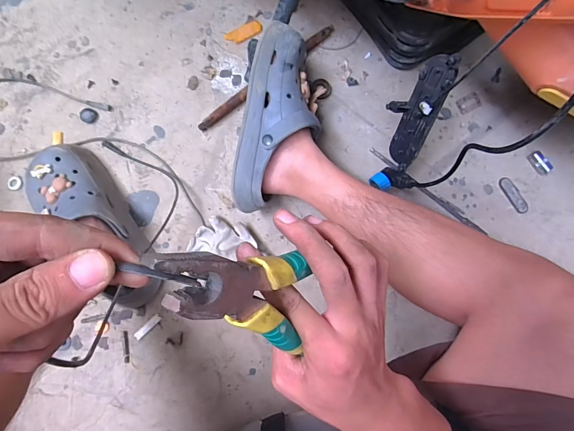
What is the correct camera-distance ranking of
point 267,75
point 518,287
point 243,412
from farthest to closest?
point 243,412 > point 267,75 > point 518,287

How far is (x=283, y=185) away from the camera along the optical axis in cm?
50.4

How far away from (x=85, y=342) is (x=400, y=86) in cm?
67.7

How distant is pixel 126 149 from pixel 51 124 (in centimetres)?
13.0

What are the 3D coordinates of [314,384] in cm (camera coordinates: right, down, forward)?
(1.7, 10.6, 21.2)

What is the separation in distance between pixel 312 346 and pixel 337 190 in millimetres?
278

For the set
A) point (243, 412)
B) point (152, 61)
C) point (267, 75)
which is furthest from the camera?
point (152, 61)

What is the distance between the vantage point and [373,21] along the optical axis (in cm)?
55.0

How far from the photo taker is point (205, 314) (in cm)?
15.7

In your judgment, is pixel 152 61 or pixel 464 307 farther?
pixel 152 61

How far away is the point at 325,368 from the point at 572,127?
660mm

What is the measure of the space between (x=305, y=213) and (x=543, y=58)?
36.3 centimetres

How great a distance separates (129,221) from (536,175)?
2.278 feet

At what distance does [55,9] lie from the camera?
22.90 inches

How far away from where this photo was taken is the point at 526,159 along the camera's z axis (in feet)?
1.955

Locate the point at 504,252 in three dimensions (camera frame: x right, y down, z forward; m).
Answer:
(0.220, 0.038, 0.342)

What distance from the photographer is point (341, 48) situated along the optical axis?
60.1 centimetres

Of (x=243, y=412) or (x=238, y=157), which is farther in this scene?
(x=243, y=412)

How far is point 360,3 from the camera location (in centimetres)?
54.7

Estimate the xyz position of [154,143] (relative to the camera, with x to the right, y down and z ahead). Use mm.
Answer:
(-224, -122, 570)

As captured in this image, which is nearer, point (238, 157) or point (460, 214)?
point (238, 157)

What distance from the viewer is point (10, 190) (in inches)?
21.60

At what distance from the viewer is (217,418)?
0.531 m
